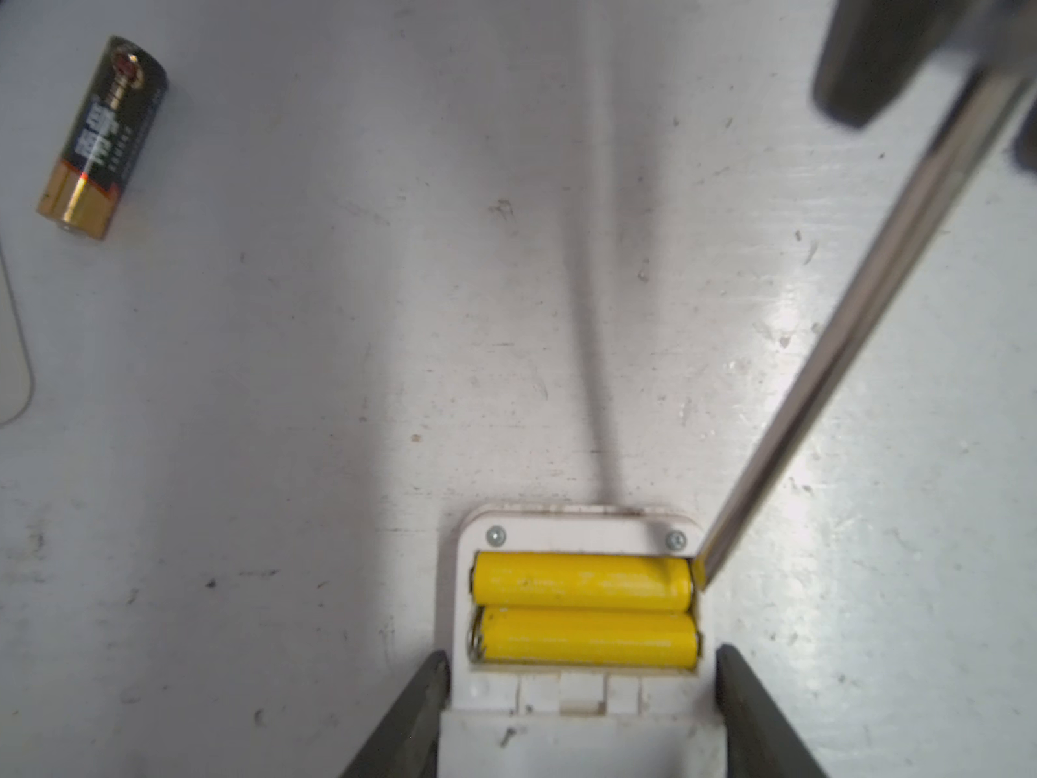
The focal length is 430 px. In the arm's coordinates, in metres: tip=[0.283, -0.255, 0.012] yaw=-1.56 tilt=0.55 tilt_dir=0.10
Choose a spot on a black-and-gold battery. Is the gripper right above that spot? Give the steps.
Black-and-gold battery: pixel (102, 138)
Where the gripper would land: (559, 673)
Offset right in the image ~ -0.105 m
Offset up in the image ~ 0.113 m
Image right, in the arm's axes = (cos(yaw), sin(yaw)) = (cos(-1.56), sin(-1.56)) = (0.011, -1.000)
Image up, in the arm's axes = (-sin(yaw), cos(yaw)) = (1.000, 0.011)
Move = offset right * image right + offset up * image up = -0.105 * (0.011, -1.000) + 0.113 * (1.000, 0.011) = (0.112, 0.106) m
New position = tip + move = (0.283, -0.255) + (0.112, 0.106) = (0.395, -0.149) m
Length of the move = sqrt(0.112**2 + 0.106**2) = 0.154 m
Lined up (within 0.02 m)? 0.154 >= 0.02, so no
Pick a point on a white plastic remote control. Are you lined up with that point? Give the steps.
White plastic remote control: pixel (577, 535)
Where the gripper would land: (559, 673)
Offset right in the image ~ 0.004 m
Offset up in the image ~ 0.028 m
Image right, in the arm's axes = (cos(yaw), sin(yaw)) = (cos(-1.56), sin(-1.56)) = (0.011, -1.000)
Image up, in the arm's axes = (-sin(yaw), cos(yaw)) = (1.000, 0.011)
Move = offset right * image right + offset up * image up = 0.004 * (0.011, -1.000) + 0.028 * (1.000, 0.011) = (0.028, -0.004) m
New position = tip + move = (0.283, -0.255) + (0.028, -0.004) = (0.311, -0.259) m
Length of the move = sqrt(0.028**2 + (-0.004)**2) = 0.028 m
Lined up (within 0.02 m)? 0.028 >= 0.02, so no
